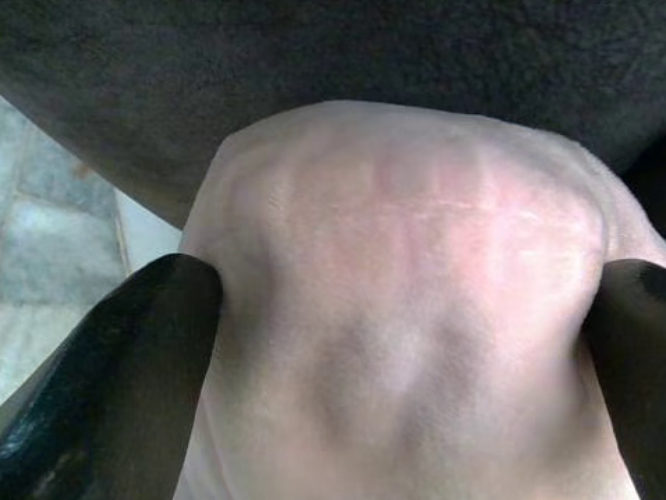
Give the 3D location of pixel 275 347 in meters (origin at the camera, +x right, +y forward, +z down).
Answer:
(-0.009, 0.087, 0.015)

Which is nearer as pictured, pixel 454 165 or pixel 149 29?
pixel 454 165

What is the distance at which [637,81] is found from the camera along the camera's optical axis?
11.3 cm

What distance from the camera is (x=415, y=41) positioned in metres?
0.10

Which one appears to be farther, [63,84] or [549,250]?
[63,84]

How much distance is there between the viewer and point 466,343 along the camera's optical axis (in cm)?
7.7

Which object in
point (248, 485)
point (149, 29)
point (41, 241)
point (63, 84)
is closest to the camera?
point (248, 485)

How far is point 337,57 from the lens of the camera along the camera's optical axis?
117 millimetres

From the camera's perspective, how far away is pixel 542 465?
0.282 feet

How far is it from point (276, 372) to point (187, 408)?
1.4 cm

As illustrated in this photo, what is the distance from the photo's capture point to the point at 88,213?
0.43 meters

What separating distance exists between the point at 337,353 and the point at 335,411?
0.01m

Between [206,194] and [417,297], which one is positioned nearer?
[417,297]

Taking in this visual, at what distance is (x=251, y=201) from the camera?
0.09 metres

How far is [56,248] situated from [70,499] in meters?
0.40

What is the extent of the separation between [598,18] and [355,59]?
47 mm

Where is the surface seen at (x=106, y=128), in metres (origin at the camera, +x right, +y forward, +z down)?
(-0.069, 0.174, -0.037)

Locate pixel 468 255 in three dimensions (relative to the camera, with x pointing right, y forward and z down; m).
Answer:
(0.019, 0.076, 0.001)

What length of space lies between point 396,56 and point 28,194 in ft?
1.30

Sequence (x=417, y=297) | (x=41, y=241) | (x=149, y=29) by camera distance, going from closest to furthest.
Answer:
(x=417, y=297) < (x=149, y=29) < (x=41, y=241)

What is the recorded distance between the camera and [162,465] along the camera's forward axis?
7.6 cm

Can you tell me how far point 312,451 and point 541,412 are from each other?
0.119ft

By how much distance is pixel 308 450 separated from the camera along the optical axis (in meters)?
0.09
